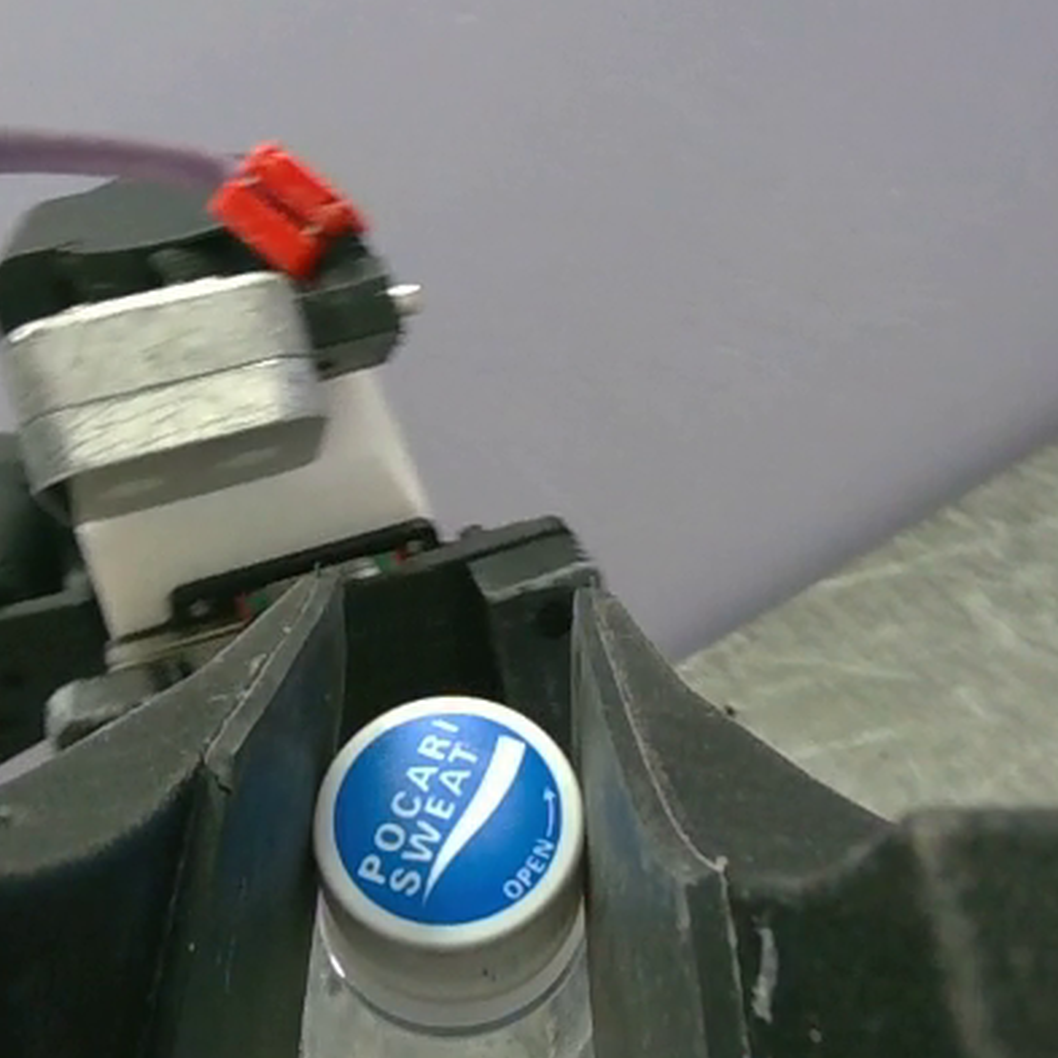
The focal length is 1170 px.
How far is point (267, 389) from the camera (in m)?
0.164
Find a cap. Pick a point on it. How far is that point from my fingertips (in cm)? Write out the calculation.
Where the fingertips would meet: pixel (457, 610), depth ≈ 14.9 cm
Cap: pixel (445, 806), depth ≈ 12.2 cm
Ahead = object depth - fingertip depth = 12.2 - 14.9 = -2.7 cm
Right of the fingertips ≈ 0.0 cm
Down from the fingertips ≈ 1.7 cm
Total distance = √(ahead² + right² + down²) = √((-2.7)² + 0.0² + 1.7²) = 3.2 cm
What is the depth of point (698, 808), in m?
0.078
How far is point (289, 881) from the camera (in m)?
0.112
